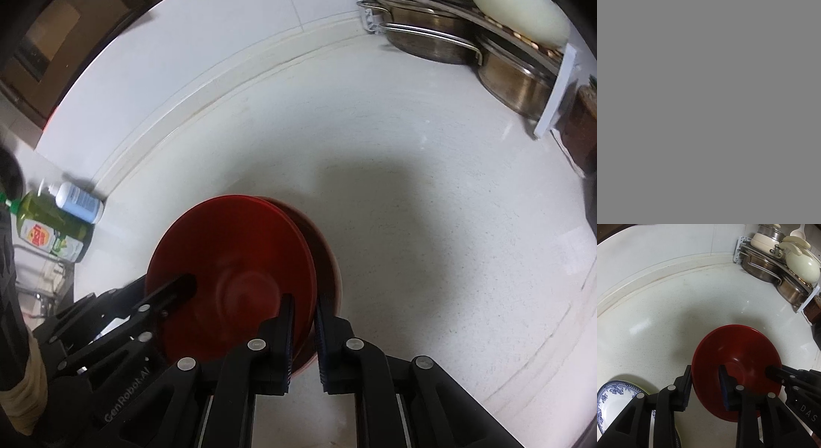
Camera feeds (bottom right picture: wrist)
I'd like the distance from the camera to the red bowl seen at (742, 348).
About 6.2 in.
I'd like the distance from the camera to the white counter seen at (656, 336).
About 8.5 in.
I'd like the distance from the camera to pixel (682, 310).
About 10.0 in.
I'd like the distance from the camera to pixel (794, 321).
About 11.6 in.
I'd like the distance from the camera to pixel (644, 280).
About 11.1 in.
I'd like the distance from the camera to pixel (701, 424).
About 5.5 in.
